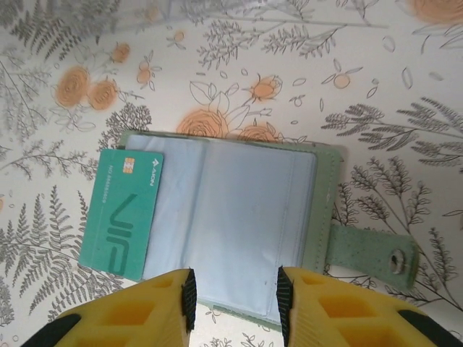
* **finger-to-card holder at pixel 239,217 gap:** 0.077 m
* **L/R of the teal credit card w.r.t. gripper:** left
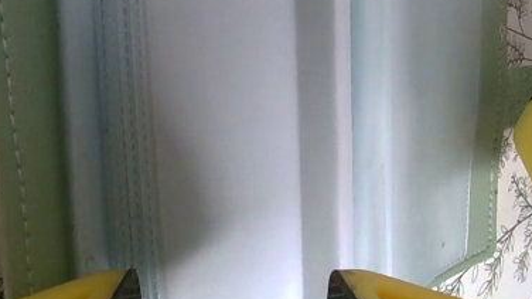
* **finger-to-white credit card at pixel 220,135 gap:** 0.028 m
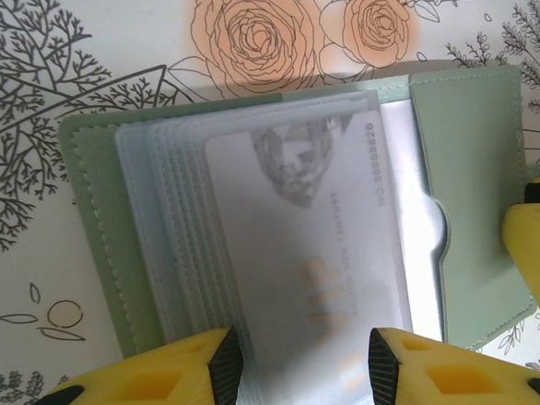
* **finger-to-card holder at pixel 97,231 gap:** 0.060 m
